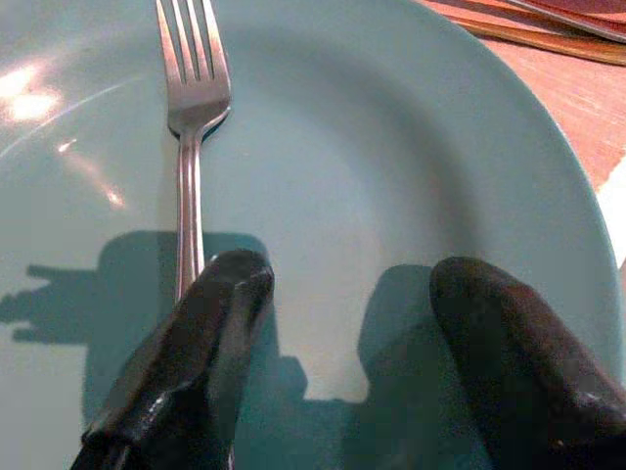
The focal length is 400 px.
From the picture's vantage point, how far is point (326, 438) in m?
0.10

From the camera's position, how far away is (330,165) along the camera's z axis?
0.13 m

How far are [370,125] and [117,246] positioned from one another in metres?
0.08

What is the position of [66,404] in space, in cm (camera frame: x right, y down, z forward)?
(-6.2, 4.2, 9.9)

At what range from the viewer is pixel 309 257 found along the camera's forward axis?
0.376 feet

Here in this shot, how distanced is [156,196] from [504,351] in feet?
0.33

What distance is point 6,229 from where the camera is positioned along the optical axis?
4.55 inches

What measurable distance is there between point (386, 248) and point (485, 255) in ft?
0.09

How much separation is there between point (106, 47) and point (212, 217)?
6.9cm

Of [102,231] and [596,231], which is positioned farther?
[102,231]

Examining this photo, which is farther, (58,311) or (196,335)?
(58,311)

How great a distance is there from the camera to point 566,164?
10.2 cm

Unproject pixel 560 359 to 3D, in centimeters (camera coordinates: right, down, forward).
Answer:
(3.8, 1.9, 6.1)

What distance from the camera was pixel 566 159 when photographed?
102mm

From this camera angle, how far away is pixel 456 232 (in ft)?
0.36

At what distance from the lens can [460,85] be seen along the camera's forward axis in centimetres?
11.6

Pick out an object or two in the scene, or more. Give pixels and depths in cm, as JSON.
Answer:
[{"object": "fork", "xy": [187, 117], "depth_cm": 12.7}]

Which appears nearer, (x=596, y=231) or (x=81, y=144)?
(x=596, y=231)
